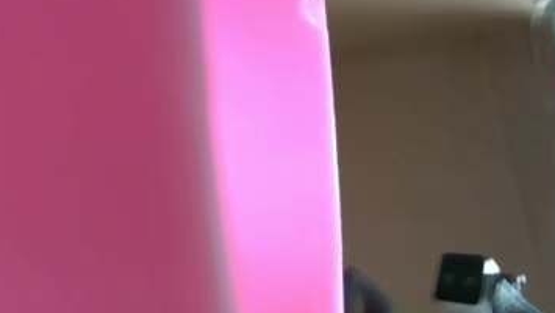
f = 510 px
From the camera's point of view, how much farther is the point at (396, 288) than the point at (463, 285)? Use millimeters. Answer in a sentence. -> The point at (396, 288) is farther by 495 millimetres.
Depth check: which is nearer the camera, the point at (122, 116) or the point at (552, 133)? Answer in a sentence. -> The point at (122, 116) is nearer.
What's the camera depth reading for the point at (94, 191)? Use millimeters. Tell me briefly. -> Looks like 64 millimetres.
What's the range from the camera to the point at (477, 43)? Use millimeters. Answer in a sentence. -> Its depth is about 902 millimetres.
